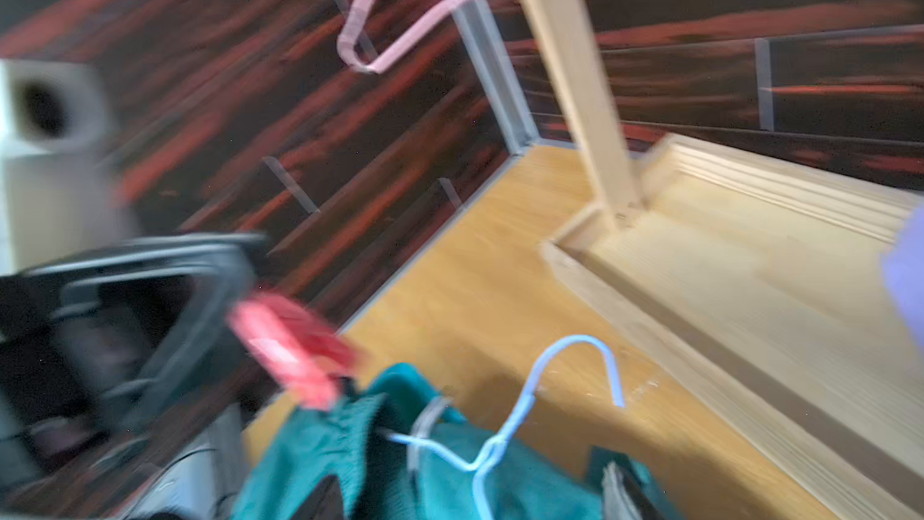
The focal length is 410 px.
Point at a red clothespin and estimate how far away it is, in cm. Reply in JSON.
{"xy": [290, 340], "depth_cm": 13.6}
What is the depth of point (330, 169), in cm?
69.8
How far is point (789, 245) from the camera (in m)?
0.419
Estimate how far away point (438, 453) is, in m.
0.295
